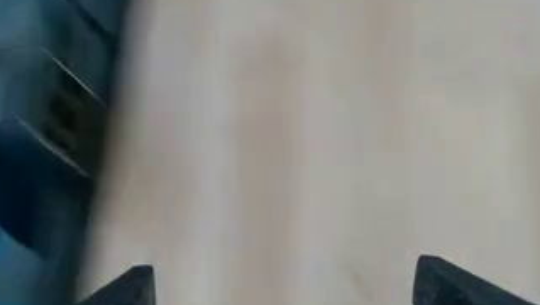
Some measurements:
* **pixel <408, 263> camera distance:** 213 mm
* **camera range to pixel <327, 68>:** 272 mm
* **sensor-to-pixel <342, 53> distance:** 274 mm
* **pixel <356, 182> camera distance:** 237 mm
* **depth of pixel <203, 299>:** 228 mm
